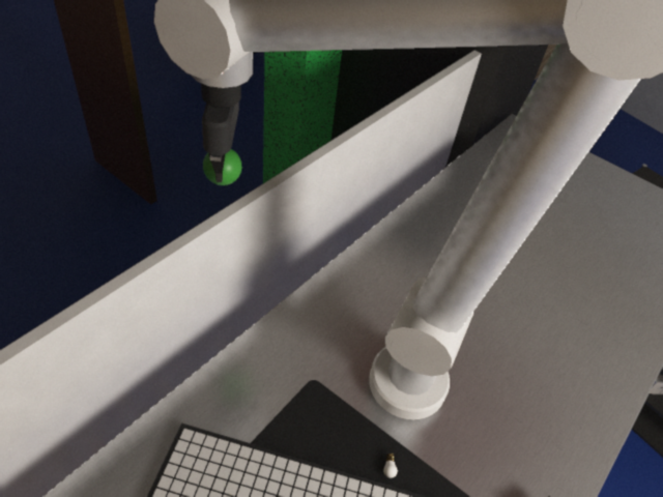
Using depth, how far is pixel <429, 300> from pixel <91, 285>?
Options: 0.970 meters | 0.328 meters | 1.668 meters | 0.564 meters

1.668 meters

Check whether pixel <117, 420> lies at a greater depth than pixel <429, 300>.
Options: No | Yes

Yes

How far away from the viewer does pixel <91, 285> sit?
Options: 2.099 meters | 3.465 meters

2.099 meters

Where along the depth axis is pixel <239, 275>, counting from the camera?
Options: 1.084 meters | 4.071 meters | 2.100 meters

1.084 meters

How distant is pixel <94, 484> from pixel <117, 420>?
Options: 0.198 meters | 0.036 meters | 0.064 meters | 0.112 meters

0.198 meters

